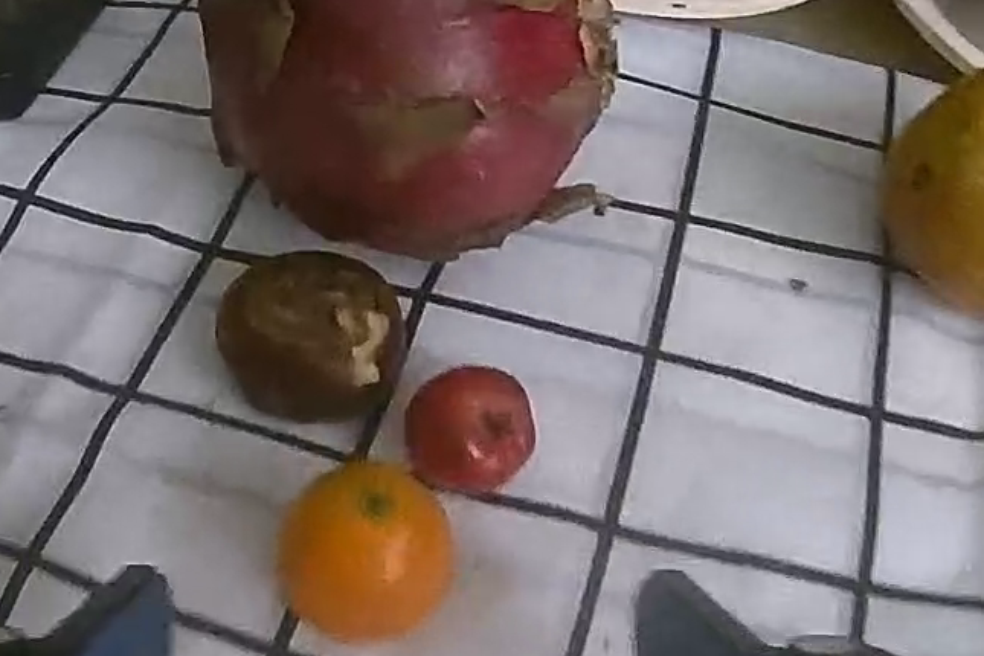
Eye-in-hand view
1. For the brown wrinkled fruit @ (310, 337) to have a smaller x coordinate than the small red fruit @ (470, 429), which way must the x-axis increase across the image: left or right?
right
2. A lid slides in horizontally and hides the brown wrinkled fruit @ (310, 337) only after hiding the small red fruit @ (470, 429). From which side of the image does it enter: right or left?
right
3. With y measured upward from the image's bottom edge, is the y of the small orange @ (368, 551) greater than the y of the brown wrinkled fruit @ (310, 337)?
no
